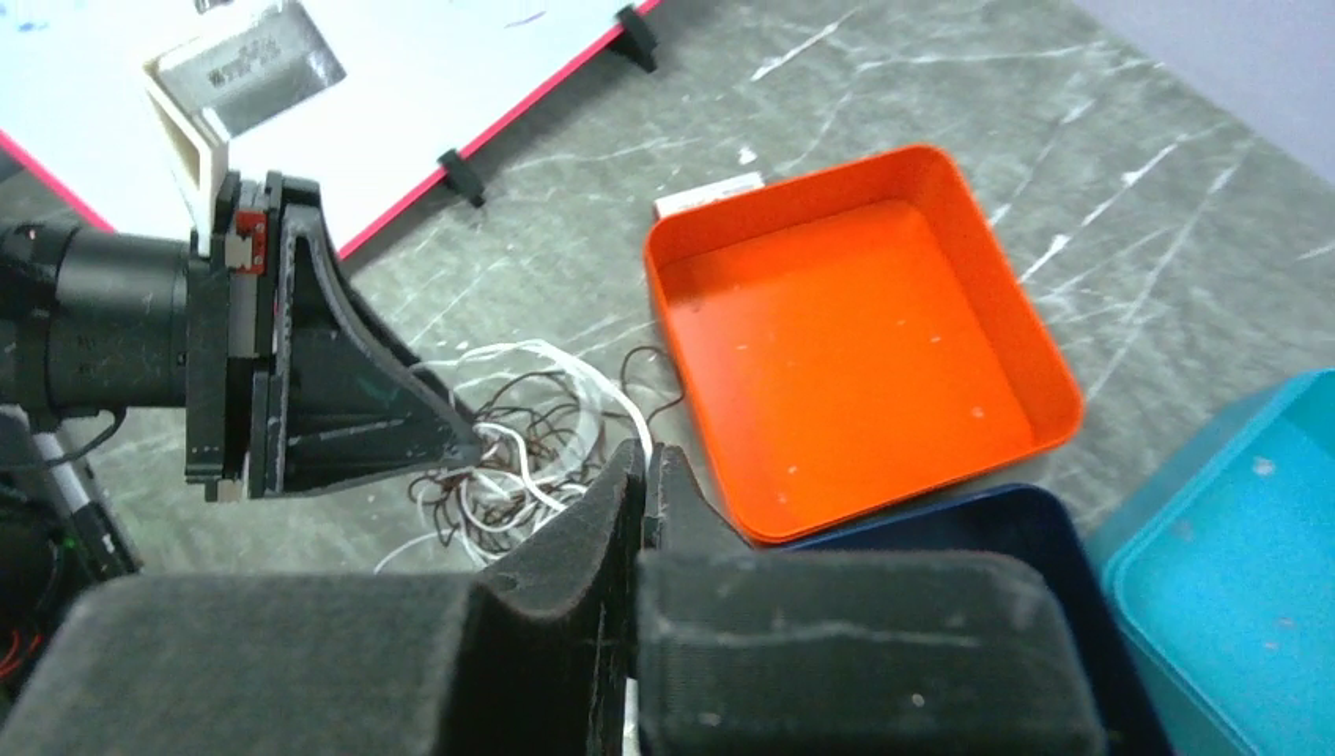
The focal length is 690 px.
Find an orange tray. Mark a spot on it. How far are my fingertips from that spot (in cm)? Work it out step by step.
Where the fingertips would meet: at (653, 460), depth: about 14.9 cm
Orange tray: at (877, 378), depth: about 40.0 cm
Ahead = object depth - fingertip depth = 40.0 - 14.9 = 25.1 cm
Right of the fingertips: about 12.1 cm
Down from the fingertips: about -1.6 cm
Total distance = sqrt(ahead^2 + right^2 + down^2) = sqrt(25.1^2 + 12.1^2 + (-1.6)^2) = 27.9 cm
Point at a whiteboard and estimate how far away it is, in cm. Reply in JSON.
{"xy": [452, 62], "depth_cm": 41.6}
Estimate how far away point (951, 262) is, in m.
0.416
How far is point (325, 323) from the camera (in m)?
0.229
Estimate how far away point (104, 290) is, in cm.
19.9
